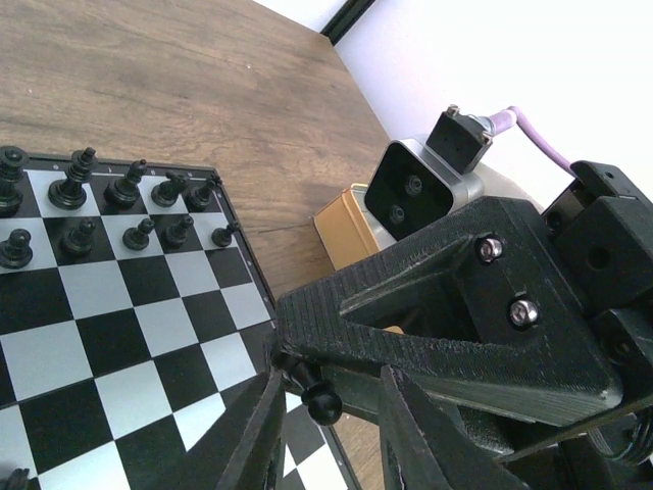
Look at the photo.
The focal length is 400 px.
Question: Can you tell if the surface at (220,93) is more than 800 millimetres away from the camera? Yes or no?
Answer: No.

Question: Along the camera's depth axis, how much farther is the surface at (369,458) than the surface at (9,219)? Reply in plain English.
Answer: The front-to-back separation from the surface at (9,219) back to the surface at (369,458) is 111 millimetres.

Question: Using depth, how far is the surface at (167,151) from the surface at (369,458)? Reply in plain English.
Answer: From the surface at (167,151) to the surface at (369,458) it is 306 millimetres.

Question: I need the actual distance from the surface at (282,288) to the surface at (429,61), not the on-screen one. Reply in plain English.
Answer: The vector from the surface at (282,288) to the surface at (429,61) has a length of 577 millimetres.

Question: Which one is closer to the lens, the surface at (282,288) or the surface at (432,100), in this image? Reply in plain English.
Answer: Between the surface at (282,288) and the surface at (432,100), the one more in the foreground is the surface at (282,288).

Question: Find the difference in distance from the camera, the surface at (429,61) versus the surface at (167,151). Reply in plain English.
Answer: Along the depth axis, the surface at (429,61) lies beyond the surface at (167,151) by 388 millimetres.

